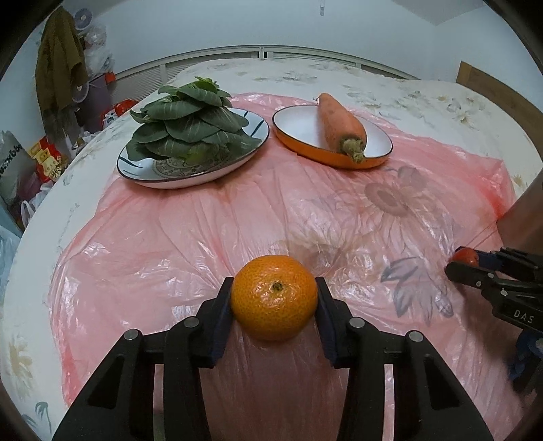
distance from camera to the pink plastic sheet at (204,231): 14.9cm.
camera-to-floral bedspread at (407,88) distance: 72.3cm.
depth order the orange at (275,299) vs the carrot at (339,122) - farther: The carrot.
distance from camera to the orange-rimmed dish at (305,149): 21.5cm.
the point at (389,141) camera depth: 24.5cm.
